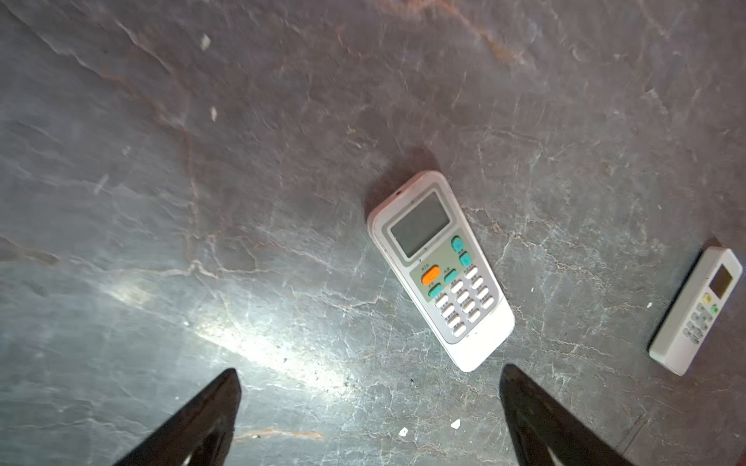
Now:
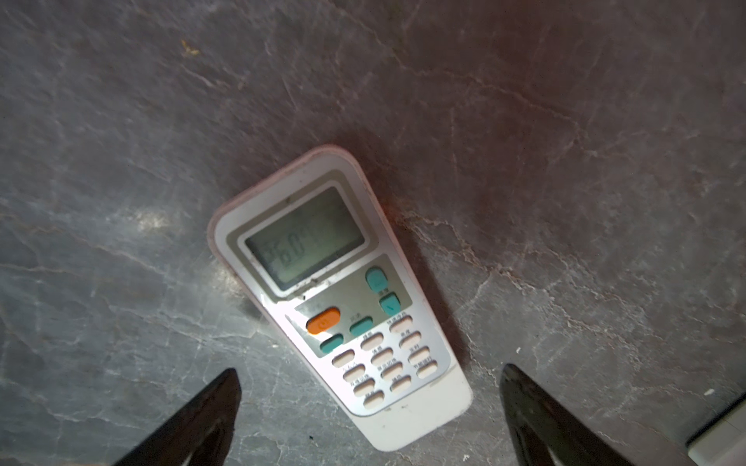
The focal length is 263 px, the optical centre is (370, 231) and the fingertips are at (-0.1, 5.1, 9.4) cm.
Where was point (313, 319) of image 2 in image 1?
[425, 274]
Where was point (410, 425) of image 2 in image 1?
[479, 350]
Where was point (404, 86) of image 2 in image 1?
[454, 135]
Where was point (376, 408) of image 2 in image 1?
[461, 335]
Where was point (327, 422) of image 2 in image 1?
[422, 365]
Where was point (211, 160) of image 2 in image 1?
[358, 188]
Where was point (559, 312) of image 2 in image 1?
[551, 259]
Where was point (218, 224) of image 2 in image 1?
[375, 220]
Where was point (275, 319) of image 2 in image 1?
[404, 277]
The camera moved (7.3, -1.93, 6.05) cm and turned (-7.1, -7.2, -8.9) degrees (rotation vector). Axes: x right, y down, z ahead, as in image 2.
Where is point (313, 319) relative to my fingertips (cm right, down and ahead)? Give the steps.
Same point in image 1: (425, 274)
Lens distortion: small
Corrected for the turn = (425, 274) rotated by (7.1, 7.2, 8.9) degrees = (454, 253)
Disparity in x = 454 - 313 = 141 px
Pixels from centre = 454 - 370 = 84 px
Depth = (focal length * move right - pixels from centre * move ahead) / disparity = (263 * 7.3 - 84 * 6.05) / 141 = (1919.9 - 508.2) / 141 = 1411.7 / 141 = 10.0 cm
Right of the camera ~ -2.2 cm
Down from the camera ~ 3.1 cm
From the fingertips = (right, down, depth) - fingertips = (-2.2, 3.1, 10.0) - (-0.1, 5.1, 9.4) = (-2.1, -2.0, 0.6) cm
Is that point where the fingertips would close? maybe
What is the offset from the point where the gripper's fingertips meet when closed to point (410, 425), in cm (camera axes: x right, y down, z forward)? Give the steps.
Same point in image 1: (479, 350)
Lens distortion: small
Corrected for the turn = (479, 350) rotated by (7.1, 7.2, 8.9) degrees = (495, 336)
Disparity in y = 336 - 425 = -89 px
Pixels from centre = 336 - 231 = 105 px
Depth = (focal length * move down - pixels from centre * move ahead) / disparity = (263 * (-1.93) - 105 * 6.05) / (-89) = (-507.59 - 635.25) / (-89) = -1142.84 / (-89) = 12.8 cm
Right of the camera ~ 2.0 cm
Down from the camera ~ 8.8 cm
From the fingertips = (right, down, depth) - fingertips = (2.0, 8.8, 12.8) - (-0.1, 5.1, 9.4) = (2.1, 3.7, 3.4) cm
Is that point where the fingertips would close? no
